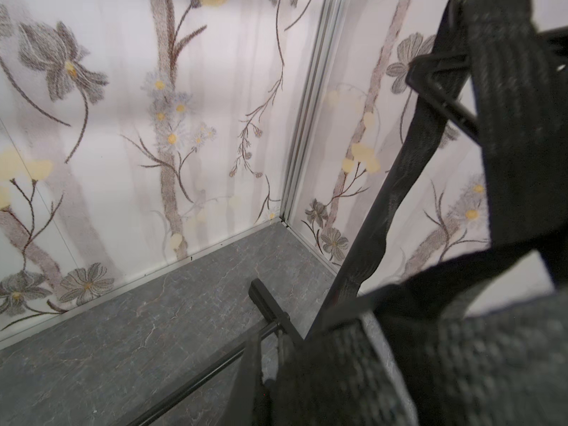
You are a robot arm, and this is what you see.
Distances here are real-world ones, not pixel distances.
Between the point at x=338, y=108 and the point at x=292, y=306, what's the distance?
About 47.6cm
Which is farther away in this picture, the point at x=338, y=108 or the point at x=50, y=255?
The point at x=338, y=108
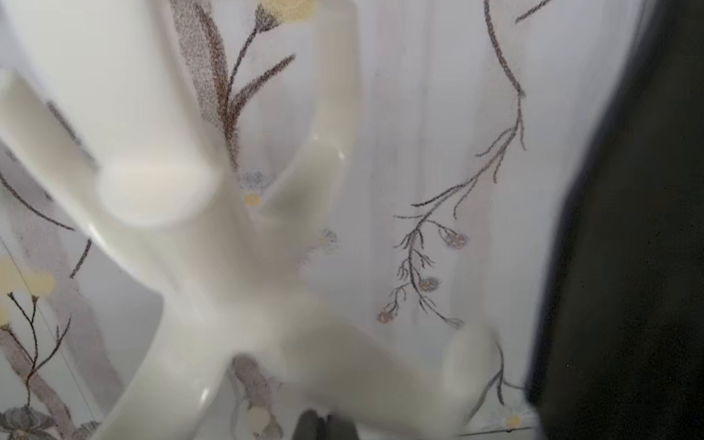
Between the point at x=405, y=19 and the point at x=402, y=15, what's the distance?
About 0.4cm
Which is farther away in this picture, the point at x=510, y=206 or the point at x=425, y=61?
The point at x=510, y=206
